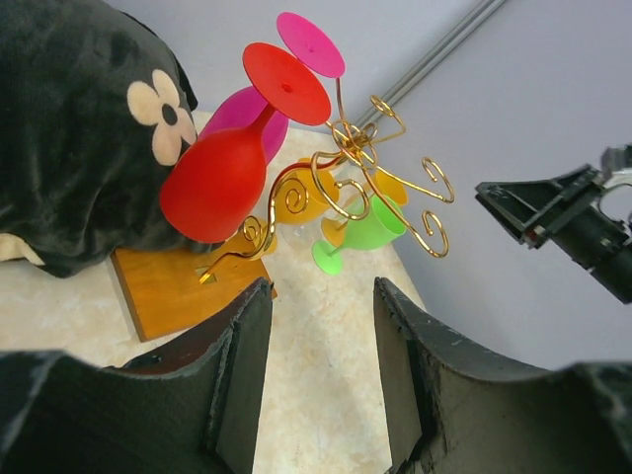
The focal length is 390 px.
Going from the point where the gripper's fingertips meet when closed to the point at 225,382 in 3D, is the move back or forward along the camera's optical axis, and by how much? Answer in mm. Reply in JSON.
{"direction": "back", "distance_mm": 68}

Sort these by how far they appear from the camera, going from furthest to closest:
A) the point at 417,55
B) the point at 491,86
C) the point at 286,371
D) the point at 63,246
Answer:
the point at 417,55 → the point at 491,86 → the point at 286,371 → the point at 63,246

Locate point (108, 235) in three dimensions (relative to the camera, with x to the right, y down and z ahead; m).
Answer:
(-0.232, -0.002, 0.418)

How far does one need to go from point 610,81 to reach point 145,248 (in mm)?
816

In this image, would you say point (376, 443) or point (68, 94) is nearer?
point (68, 94)

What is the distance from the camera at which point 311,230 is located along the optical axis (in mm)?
769

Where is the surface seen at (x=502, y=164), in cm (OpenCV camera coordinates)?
(38.5, -15.6, 81.5)

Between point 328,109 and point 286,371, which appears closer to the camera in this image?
point 328,109

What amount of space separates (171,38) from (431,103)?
58.7 centimetres

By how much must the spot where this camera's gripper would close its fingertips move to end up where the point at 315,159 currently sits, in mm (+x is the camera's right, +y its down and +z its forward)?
(-6, -95, 227)

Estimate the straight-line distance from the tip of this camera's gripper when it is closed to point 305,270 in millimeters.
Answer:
554

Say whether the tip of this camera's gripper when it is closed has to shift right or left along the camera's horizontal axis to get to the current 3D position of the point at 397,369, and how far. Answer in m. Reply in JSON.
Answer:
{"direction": "right", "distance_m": 0.019}

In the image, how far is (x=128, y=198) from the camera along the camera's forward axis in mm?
400

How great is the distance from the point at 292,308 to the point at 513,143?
57.0 centimetres

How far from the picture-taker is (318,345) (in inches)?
24.89

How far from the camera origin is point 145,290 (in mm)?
473

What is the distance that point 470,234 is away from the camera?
0.873 metres

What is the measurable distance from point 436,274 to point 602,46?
0.546 m

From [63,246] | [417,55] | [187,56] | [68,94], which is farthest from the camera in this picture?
[417,55]

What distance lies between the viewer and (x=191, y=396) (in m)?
0.061

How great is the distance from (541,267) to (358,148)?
0.611m

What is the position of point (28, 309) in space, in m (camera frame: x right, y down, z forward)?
(-0.307, 0.076, 0.400)

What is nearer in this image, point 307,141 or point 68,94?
point 68,94

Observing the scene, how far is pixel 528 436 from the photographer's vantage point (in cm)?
4.4

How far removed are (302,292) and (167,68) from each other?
0.395m

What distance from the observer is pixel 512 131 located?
0.797 meters

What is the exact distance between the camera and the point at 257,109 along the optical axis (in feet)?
1.248
